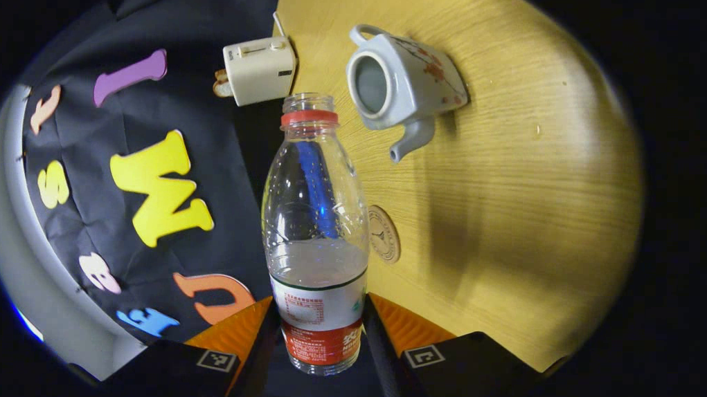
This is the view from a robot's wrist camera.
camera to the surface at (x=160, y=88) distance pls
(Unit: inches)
about 15.1in

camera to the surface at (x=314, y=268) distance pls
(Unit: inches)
about 3.7in

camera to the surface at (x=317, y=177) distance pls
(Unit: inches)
about 3.9in

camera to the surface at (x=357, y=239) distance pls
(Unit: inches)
about 4.2in

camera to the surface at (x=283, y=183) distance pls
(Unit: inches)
about 3.8in

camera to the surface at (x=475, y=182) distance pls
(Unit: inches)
about 6.9in

